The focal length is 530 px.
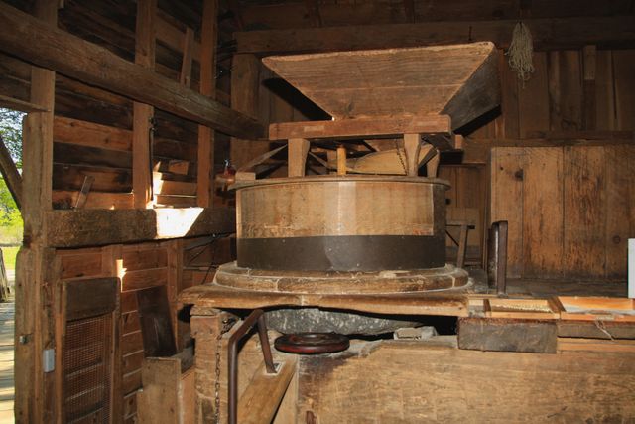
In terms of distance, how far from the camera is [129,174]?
4520 mm

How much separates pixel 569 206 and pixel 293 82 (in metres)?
2.47

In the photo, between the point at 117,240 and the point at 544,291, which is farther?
the point at 117,240

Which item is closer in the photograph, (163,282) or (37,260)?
(37,260)

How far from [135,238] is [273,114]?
9.25ft

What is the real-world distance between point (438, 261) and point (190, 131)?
3.41 meters

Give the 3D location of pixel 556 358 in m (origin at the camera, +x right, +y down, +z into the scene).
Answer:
(1.03, 0.63, 2.28)

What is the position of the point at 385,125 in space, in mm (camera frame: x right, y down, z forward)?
(379, -481, 2953)

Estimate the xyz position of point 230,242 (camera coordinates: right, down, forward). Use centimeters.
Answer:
(-98, 35, 596)

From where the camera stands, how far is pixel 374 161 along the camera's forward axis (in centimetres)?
387

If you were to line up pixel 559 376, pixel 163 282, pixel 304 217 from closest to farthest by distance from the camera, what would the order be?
pixel 559 376
pixel 304 217
pixel 163 282

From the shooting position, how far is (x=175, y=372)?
10.3ft

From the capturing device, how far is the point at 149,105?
4586mm

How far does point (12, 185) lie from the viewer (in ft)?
12.0

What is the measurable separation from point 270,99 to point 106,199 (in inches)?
112

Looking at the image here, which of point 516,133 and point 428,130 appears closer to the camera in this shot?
point 428,130

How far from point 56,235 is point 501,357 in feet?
9.41

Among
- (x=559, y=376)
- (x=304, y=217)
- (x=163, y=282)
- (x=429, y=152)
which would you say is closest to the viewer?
(x=559, y=376)

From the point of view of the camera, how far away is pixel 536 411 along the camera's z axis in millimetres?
2301

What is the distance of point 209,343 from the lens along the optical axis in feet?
8.65

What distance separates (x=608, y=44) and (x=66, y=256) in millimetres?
5564

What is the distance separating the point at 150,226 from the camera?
4441 mm

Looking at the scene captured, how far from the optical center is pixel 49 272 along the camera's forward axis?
361cm
